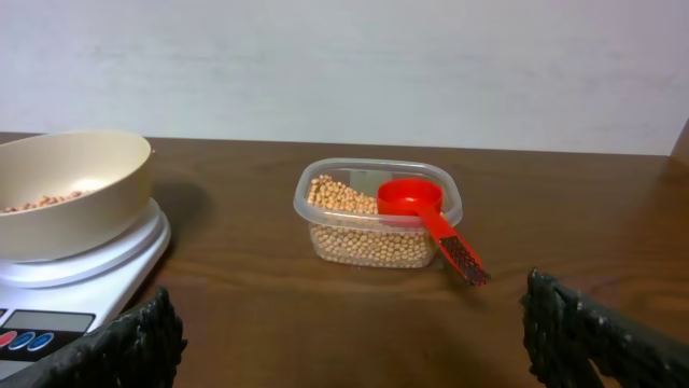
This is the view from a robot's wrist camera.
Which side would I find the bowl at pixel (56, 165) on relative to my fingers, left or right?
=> left
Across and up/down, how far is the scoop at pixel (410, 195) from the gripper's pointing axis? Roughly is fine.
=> right by 0.07 m / down by 0.08 m
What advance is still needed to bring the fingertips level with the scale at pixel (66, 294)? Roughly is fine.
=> around 0.15 m
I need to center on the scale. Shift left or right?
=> left
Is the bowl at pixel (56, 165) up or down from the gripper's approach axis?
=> down
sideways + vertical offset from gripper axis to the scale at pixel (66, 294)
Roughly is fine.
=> left by 0.23 m / down by 0.13 m
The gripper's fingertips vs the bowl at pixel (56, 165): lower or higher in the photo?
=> lower
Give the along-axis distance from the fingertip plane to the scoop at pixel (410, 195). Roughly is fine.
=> around 0.26 m
